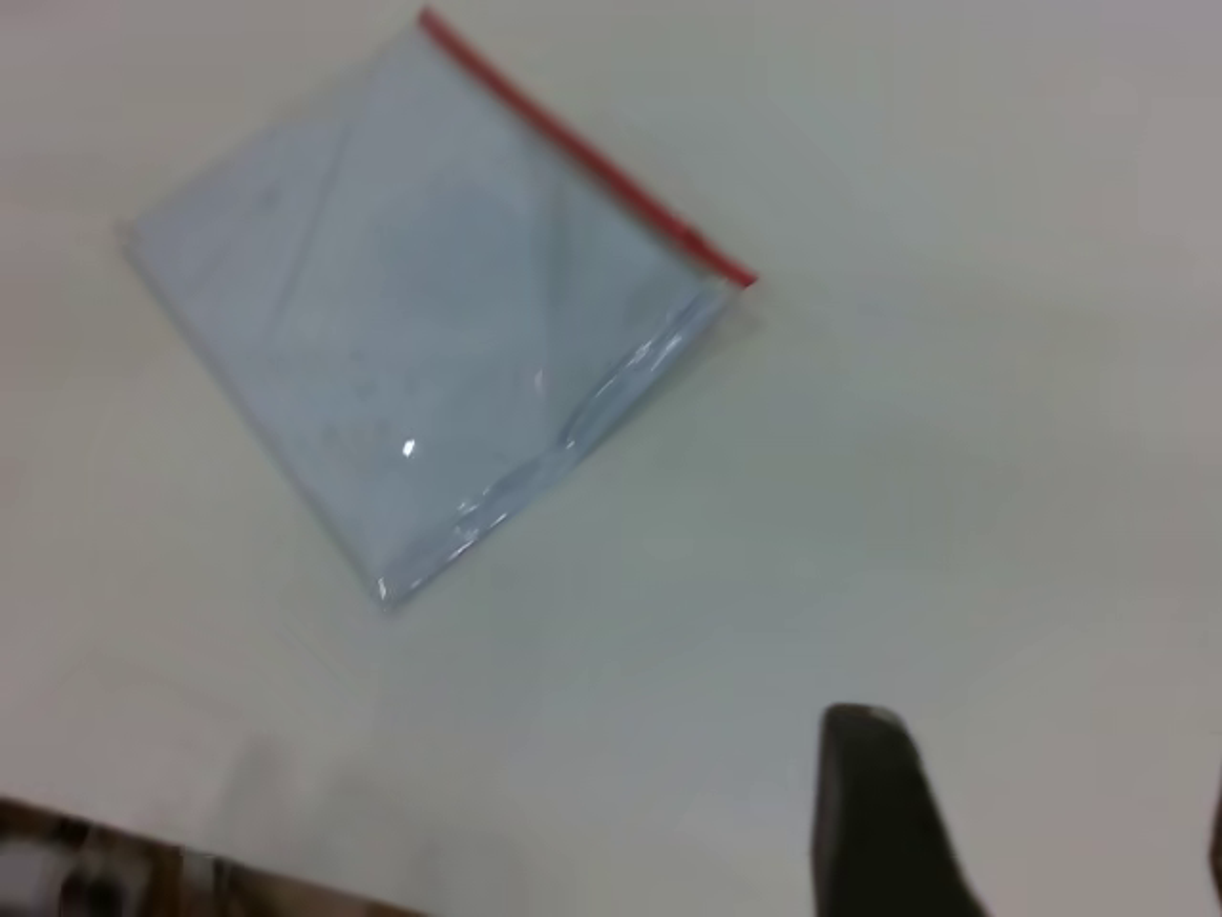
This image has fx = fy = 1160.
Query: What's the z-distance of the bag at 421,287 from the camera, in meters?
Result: 0.617 m, roughly.
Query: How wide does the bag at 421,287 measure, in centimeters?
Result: Somewhere near 23.2 cm.
